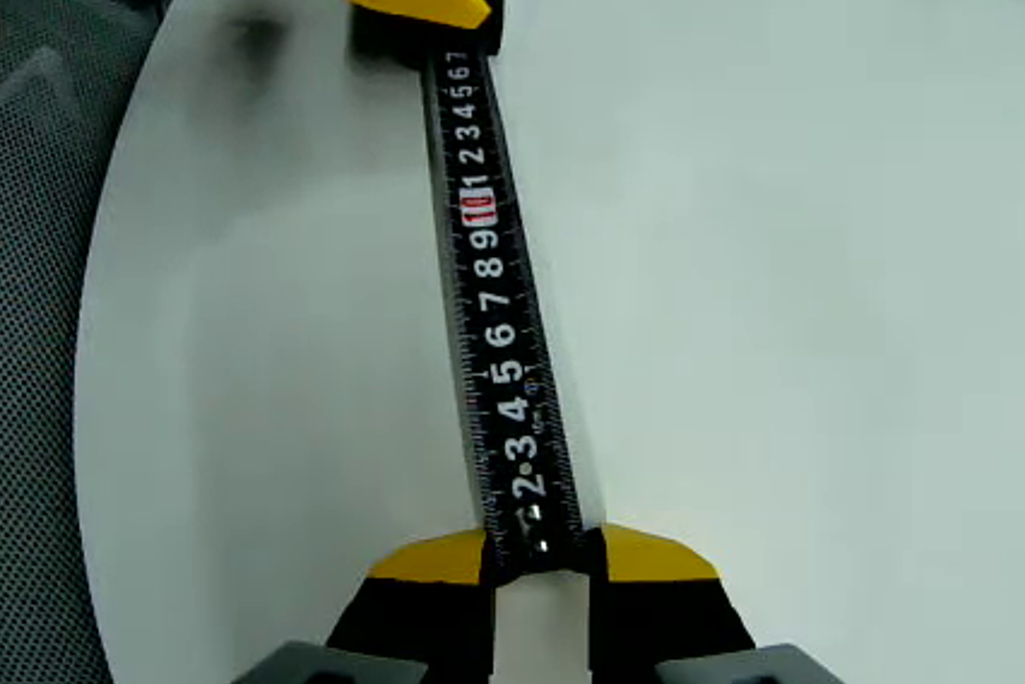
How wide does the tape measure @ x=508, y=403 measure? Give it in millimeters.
22 mm
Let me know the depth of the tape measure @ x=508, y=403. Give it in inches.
4.6 in
